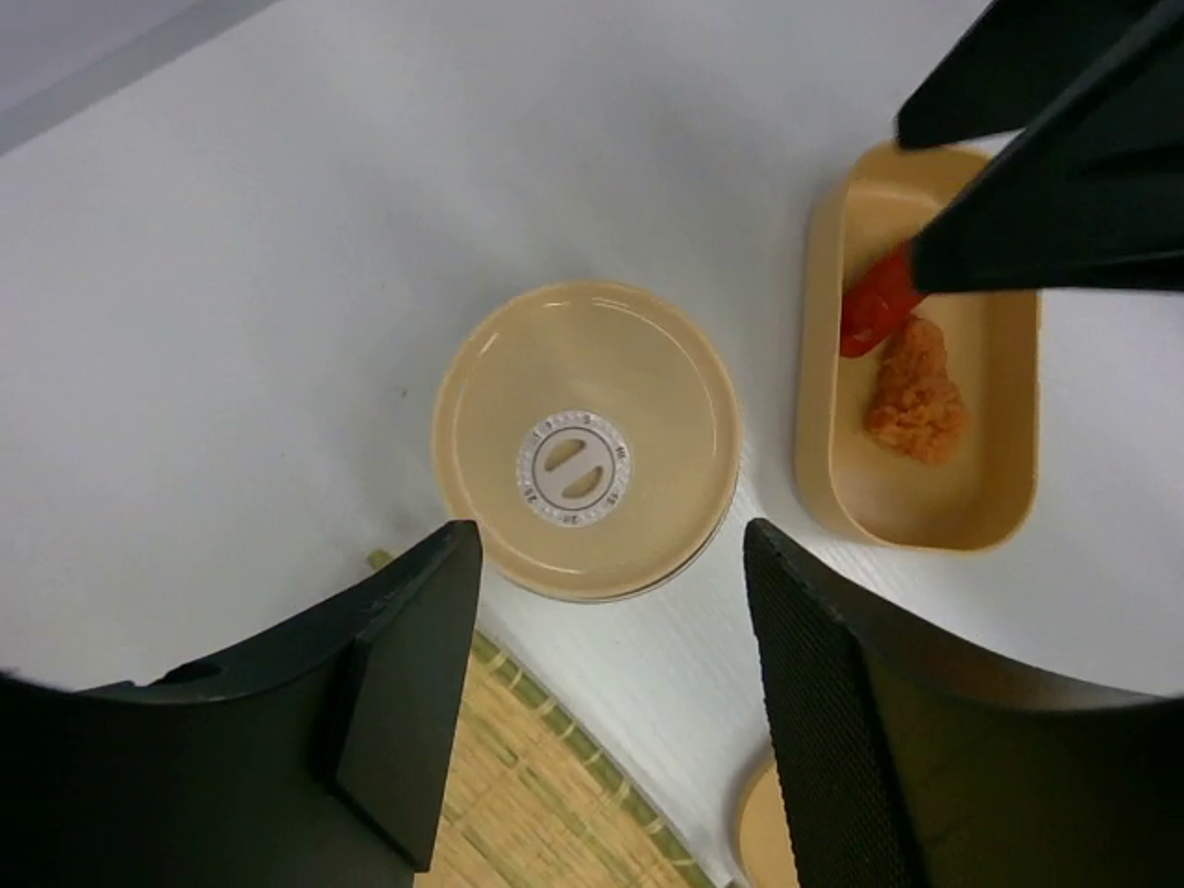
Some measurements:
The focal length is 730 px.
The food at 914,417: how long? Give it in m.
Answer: approx. 0.059 meters
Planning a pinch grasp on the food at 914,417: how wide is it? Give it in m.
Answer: approx. 0.039 meters
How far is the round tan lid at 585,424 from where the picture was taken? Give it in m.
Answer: approx. 0.263 meters
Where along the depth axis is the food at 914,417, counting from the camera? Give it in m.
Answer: approx. 0.324 meters
